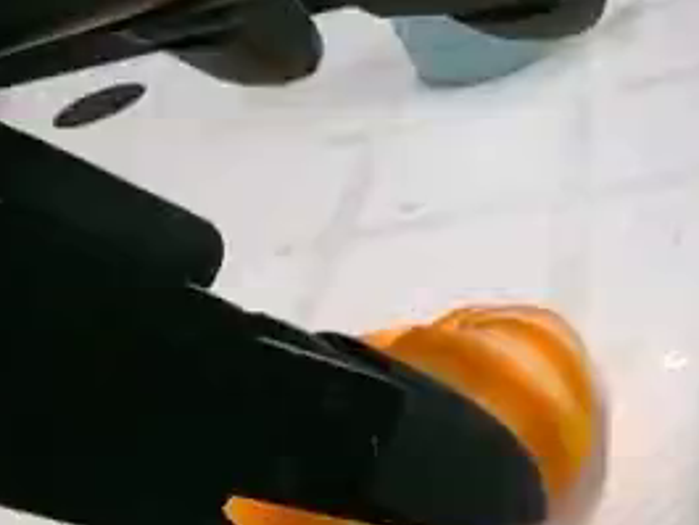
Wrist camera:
The camera is separated from the point at (589,433) by 25 cm.
The range from the camera to the bread at (528,378) is 24 cm.
Given the point at (346,241) and the point at (637,484), the farther one from the lens is the point at (346,241).
When the point at (375,283) and the point at (484,104) are compared by distance to the camera, the closer is the point at (375,283).
